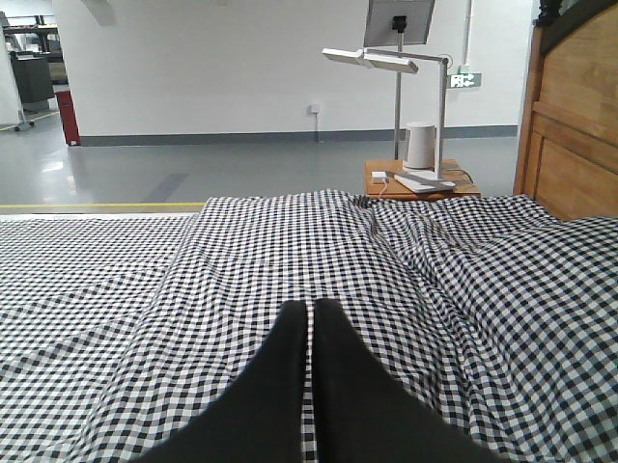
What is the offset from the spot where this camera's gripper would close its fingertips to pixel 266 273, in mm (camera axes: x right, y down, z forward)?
(-95, 86, 864)

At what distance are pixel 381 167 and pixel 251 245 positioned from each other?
3.289 feet

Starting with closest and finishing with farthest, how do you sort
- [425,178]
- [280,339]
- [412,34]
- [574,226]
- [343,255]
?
[280,339], [574,226], [343,255], [425,178], [412,34]

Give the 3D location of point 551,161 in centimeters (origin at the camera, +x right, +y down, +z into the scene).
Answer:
(65.0, -15.2, 131.5)

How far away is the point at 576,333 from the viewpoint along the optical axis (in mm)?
661

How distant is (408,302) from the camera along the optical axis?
0.883 m

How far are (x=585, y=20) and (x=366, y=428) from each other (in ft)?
4.328

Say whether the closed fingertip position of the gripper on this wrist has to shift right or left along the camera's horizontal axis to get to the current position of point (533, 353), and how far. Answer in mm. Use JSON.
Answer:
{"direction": "right", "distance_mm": 316}

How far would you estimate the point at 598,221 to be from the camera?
893 millimetres

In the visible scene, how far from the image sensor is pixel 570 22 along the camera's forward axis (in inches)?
46.68

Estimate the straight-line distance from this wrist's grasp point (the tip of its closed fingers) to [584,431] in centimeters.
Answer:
58.6

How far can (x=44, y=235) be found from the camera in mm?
1443

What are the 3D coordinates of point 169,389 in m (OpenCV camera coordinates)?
(-0.195, 0.235, 0.658)

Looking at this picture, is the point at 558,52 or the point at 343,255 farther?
the point at 558,52

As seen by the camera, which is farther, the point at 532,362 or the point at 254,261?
the point at 254,261

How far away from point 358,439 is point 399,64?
55.93 inches

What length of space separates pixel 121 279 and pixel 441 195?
3.500 ft

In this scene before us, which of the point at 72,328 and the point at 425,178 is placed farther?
the point at 425,178

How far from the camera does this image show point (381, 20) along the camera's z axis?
2092 mm

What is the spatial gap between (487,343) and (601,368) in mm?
200

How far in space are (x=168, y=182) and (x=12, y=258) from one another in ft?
8.097

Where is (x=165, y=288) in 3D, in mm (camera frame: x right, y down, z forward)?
(-293, 143, 959)

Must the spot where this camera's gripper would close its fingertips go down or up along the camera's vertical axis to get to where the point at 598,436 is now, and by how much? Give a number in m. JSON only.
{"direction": "down", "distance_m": 0.221}

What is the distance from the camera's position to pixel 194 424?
65mm

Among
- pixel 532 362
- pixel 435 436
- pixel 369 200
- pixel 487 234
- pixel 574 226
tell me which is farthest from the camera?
pixel 369 200

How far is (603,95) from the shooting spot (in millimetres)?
1051

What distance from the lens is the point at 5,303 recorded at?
1.069 meters
